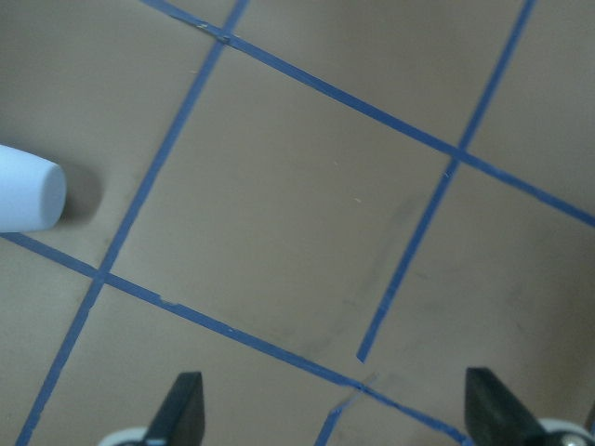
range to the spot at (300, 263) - 15.6 inches
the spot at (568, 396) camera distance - 16.4 inches
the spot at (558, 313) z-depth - 16.3 inches
